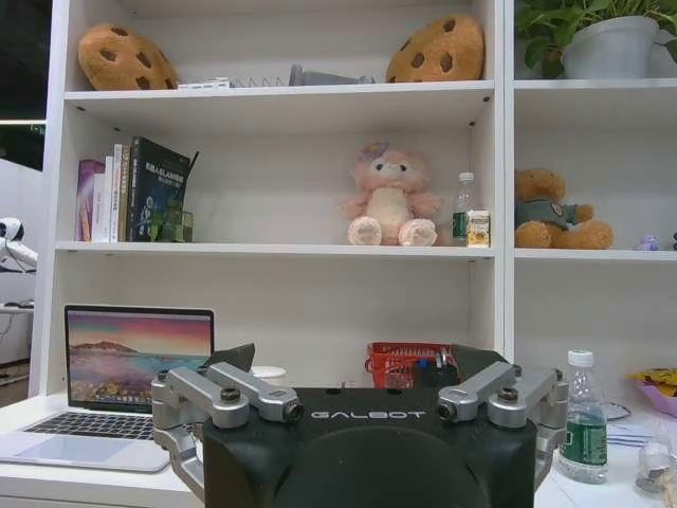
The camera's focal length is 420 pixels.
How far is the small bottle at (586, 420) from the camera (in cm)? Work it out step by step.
True size ≈ 18.2 cm
Edges: (581, 481), (592, 352)
Apparent size = √((592 - 581)² + (481 - 352)²) = 129 px
Depth = focal length · true size / apparent size = 420 · 18.2 / 129 = 59.3 cm
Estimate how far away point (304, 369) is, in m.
1.093
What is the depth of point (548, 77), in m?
0.995
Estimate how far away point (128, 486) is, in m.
0.531
